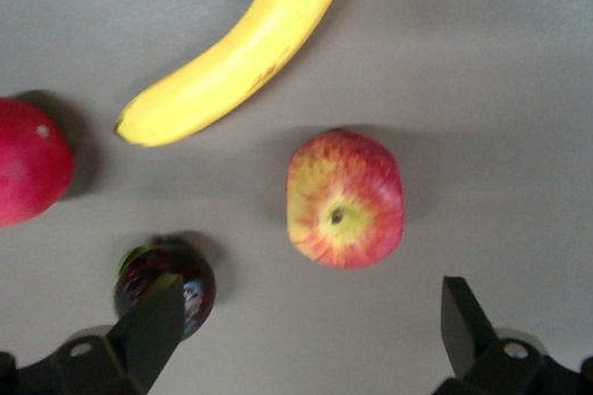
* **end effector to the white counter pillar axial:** not in view
